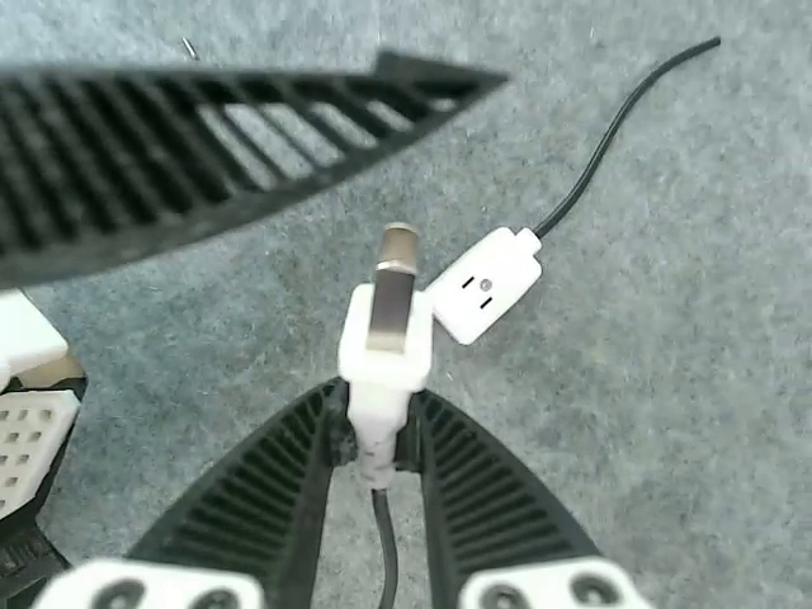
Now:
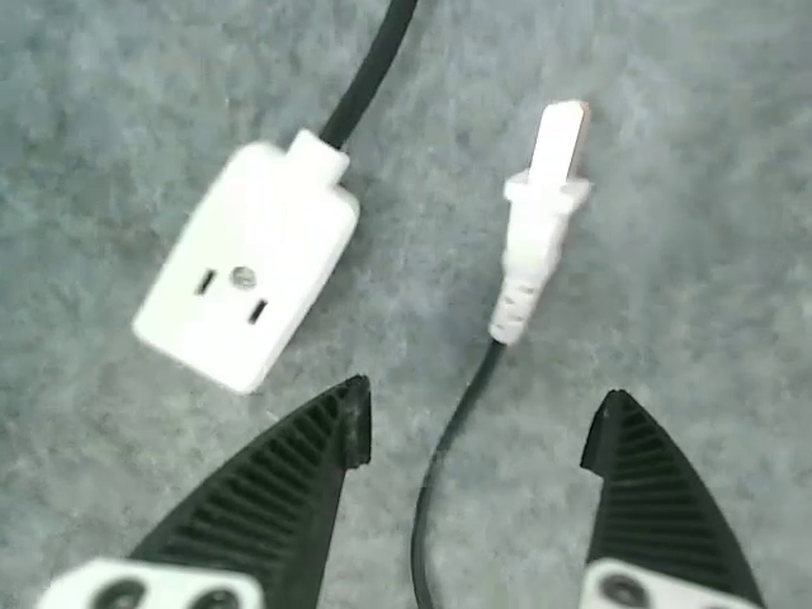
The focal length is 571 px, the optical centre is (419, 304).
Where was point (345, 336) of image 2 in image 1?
[502, 339]
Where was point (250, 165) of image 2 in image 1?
[499, 236]
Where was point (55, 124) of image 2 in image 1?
[399, 198]
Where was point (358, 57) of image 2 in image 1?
[547, 207]
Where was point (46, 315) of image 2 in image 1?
[351, 287]
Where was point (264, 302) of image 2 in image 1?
[491, 299]
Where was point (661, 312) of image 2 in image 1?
[663, 366]
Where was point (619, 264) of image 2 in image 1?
[646, 335]
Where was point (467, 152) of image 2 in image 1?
[585, 261]
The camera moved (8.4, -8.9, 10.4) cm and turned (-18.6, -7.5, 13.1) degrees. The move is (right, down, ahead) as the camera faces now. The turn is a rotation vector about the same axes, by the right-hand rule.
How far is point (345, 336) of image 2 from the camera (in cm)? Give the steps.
Same point in image 1: (502, 339)
Lens distortion: small
With the camera's turn undone = (502, 339) rotated by (18.6, 7.5, -13.1) degrees = (569, 119)
Parallax in x = 569 - 345 = 224 px
Pixels from centre = 569 - 419 = 150 px
Depth = (focal length * move right - pixels from centre * move ahead) / parallax = (571 * 8.4 - 150 * 10.4) / 224 = (4796.4 - 1560) / 224 = 3236.4 / 224 = 14.4 cm
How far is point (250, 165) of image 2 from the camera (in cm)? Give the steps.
Same point in image 1: (499, 236)
Lens distortion: small
With the camera's turn undone = (499, 236) rotated by (18.6, 7.5, -13.1) degrees = (547, 1)
Parallax in x = 547 - 250 = 297 px
Pixels from centre = 547 - 419 = 128 px
Depth = (focal length * move right - pixels from centre * move ahead) / parallax = (571 * 8.4 - 128 * 10.4) / 297 = (4796.4 - 1331.2) / 297 = 3465.2 / 297 = 11.7 cm
